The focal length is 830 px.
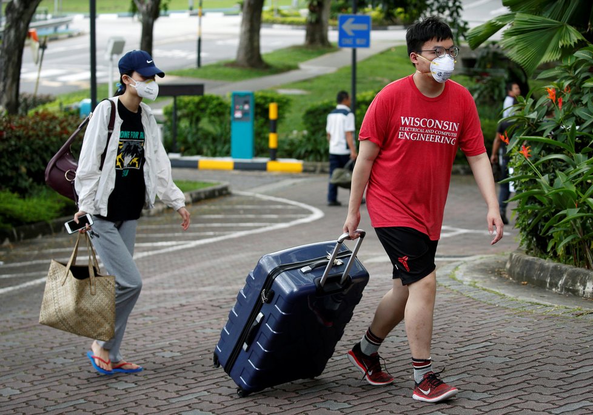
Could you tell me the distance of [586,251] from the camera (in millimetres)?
6281

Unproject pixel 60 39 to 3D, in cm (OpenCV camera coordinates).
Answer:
(-1353, -966, 4788)

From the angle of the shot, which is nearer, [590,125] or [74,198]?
[74,198]

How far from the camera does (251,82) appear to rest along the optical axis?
30297 mm

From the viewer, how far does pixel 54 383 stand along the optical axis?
5328mm

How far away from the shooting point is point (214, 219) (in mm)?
12945

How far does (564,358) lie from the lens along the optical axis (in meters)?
4.80

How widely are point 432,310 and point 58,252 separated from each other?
7.43 m

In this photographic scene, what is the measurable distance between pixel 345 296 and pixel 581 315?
2067 mm

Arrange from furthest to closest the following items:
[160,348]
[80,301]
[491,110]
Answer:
[491,110] → [160,348] → [80,301]

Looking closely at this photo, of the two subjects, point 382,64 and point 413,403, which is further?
point 382,64

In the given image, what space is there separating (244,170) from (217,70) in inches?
585

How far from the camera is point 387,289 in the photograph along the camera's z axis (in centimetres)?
729

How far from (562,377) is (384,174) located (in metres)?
1.47

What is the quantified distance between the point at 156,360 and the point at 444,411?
7.58ft

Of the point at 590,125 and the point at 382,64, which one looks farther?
the point at 382,64

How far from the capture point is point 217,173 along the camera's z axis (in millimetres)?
18500

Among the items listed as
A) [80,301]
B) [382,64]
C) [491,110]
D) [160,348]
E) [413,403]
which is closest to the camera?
[413,403]

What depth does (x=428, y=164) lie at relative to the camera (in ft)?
14.3

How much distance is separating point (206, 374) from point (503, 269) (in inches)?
133

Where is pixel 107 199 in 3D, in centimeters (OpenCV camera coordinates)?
(-118, -5, 521)

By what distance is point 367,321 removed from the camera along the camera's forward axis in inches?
243

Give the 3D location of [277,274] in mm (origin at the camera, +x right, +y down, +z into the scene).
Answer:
(-100, 352, 4375)
